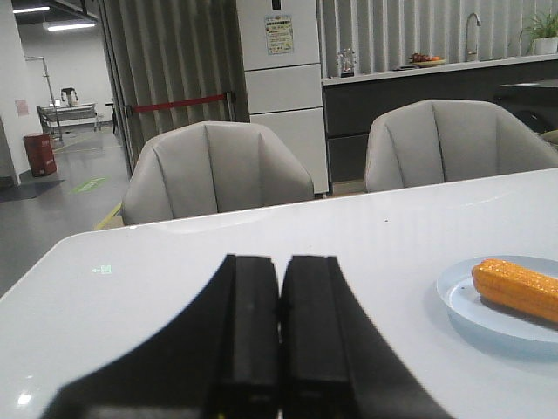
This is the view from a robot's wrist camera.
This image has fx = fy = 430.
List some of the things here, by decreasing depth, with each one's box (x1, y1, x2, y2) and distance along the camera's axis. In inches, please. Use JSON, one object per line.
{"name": "beige armchair", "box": [122, 121, 314, 225], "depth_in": 45.9}
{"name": "beige armchair", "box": [365, 100, 558, 192], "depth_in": 44.6}
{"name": "white plate", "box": [437, 256, 558, 348], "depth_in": 20.7}
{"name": "orange corn cob", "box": [472, 258, 558, 322], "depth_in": 17.9}

